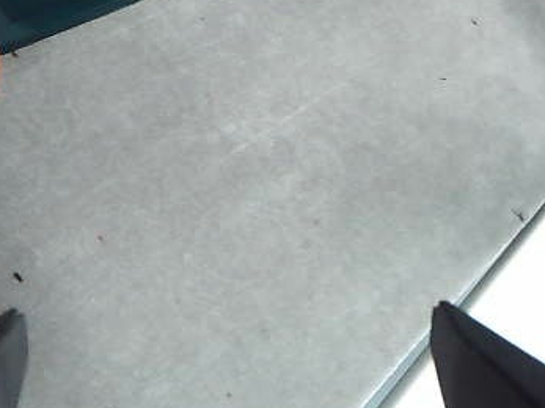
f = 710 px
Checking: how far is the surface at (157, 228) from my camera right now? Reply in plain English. Measured from the camera, the surface at (157, 228) is 364 mm away.
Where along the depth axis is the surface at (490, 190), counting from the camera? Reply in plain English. The range from the camera to the surface at (490, 190) is 482 mm.
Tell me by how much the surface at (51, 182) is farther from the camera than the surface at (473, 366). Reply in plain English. With the surface at (473, 366) set to zero depth, the surface at (51, 182) sits at 242 mm.
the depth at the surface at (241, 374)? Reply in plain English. In camera coordinates, the surface at (241, 374) has a depth of 353 mm.
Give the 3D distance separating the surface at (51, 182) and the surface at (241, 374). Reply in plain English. The 3D distance between the surface at (51, 182) and the surface at (241, 374) comes to 133 mm.
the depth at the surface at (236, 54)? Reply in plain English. The range from the camera to the surface at (236, 54) is 435 mm.
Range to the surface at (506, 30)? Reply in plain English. The surface at (506, 30) sits 563 mm from the camera.
